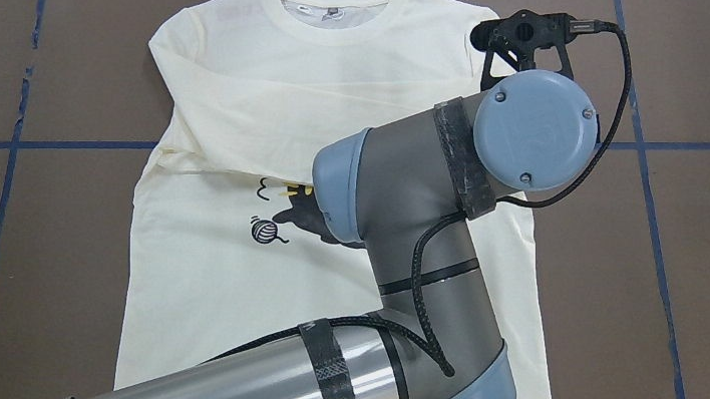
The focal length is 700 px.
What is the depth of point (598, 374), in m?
0.798
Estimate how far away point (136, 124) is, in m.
0.903
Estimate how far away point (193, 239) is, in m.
0.851
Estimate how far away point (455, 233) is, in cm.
47.9
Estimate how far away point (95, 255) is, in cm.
84.7
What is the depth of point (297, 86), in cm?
92.7
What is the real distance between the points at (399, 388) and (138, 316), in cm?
45.0
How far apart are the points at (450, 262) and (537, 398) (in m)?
0.380
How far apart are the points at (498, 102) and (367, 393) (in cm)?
20.4
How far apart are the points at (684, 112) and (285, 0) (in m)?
0.558
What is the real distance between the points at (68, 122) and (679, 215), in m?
0.779
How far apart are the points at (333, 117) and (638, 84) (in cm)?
41.1
